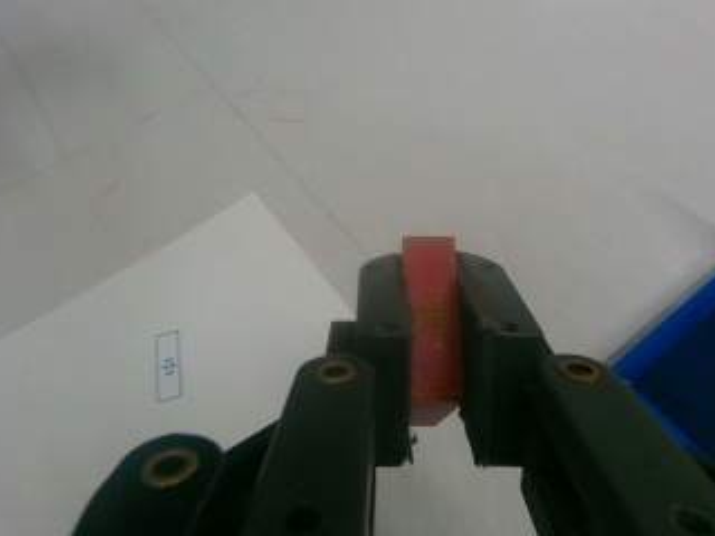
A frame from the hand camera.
From the viewpoint of this photo, the small red block near (432, 324) is 9.5 cm away.
Measured in 3D, the distance from the small red block near (432, 324) to pixel (626, 313) is 13.2 cm.
The paper near (132, 378) is at a depth of 19.9 cm.
Seen from the camera, pixel (68, 396) lies at a depth of 19.9 cm.
Measured from the camera, the closer of pixel (626, 313) and pixel (43, 235) is pixel (626, 313).
